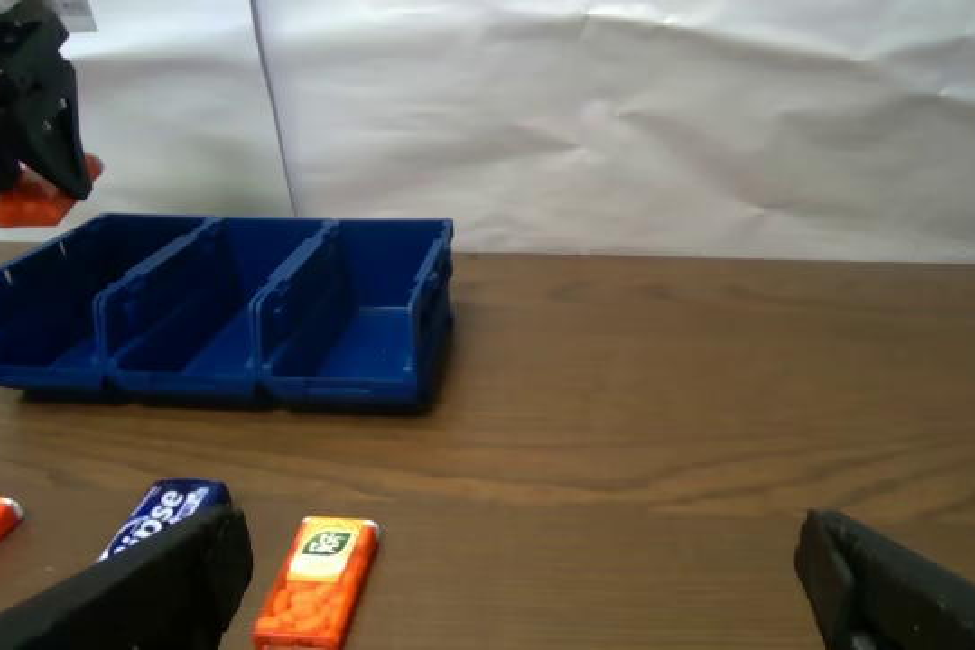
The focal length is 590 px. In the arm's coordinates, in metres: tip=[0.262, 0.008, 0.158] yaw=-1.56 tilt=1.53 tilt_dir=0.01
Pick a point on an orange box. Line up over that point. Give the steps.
Orange box: at (320, 578)
Going straight down, the gripper lands: below the picture
Offset right in the picture ≈ -0.097 m
Offset up in the picture ≈ 0.098 m
Picture right, in the arm's axes = (cos(yaw), sin(yaw)) = (cos(-1.56), sin(-1.56)) = (0.011, -1.000)
Picture up, in the arm's axes = (-sin(yaw), cos(yaw)) = (1.000, 0.011)
Move = offset right × picture right + offset up × picture up = -0.097 × (0.011, -1.000) + 0.098 × (1.000, 0.011) = (0.097, 0.098) m
Target = tip + move = (0.262, 0.008) + (0.097, 0.098) = (0.359, 0.106) m
Length of the move = √(0.097² + 0.098²) = 0.138 m
Already lined up (within 0.02 m)? 0.138 ≥ 0.02, so no
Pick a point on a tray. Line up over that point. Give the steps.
Tray: at (362, 334)
Going straight down, the gripper lands: below the picture
Offset right in the picture ≈ -0.141 m
Offset up in the picture ≈ 0.329 m
Picture right, in the arm's axes = (cos(yaw), sin(yaw)) = (cos(-1.56), sin(-1.56)) = (0.011, -1.000)
Picture up, in the arm's axes = (-sin(yaw), cos(yaw)) = (1.000, 0.011)
Move = offset right × picture right + offset up × picture up = -0.141 × (0.011, -1.000) + 0.329 × (1.000, 0.011) = (0.327, 0.145) m
Target = tip + move = (0.262, 0.008) + (0.327, 0.145) = (0.589, 0.153) m
Length of the move = √(0.327² + 0.145²) = 0.358 m
Already lined up (within 0.02 m)? 0.358 ≥ 0.02, so no
